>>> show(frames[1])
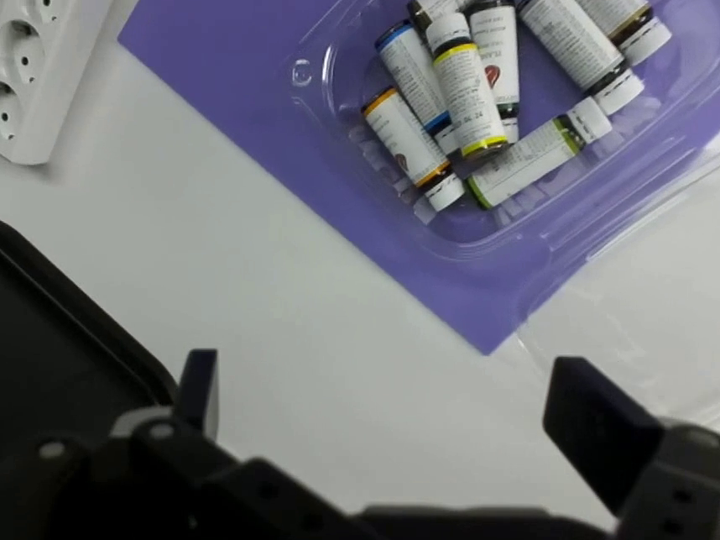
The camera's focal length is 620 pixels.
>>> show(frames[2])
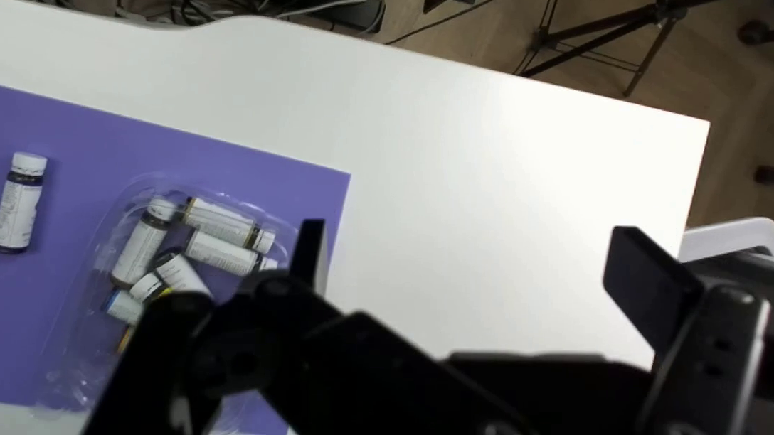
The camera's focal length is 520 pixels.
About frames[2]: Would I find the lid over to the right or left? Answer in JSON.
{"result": "left"}
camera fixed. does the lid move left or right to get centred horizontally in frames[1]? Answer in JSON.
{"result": "left"}
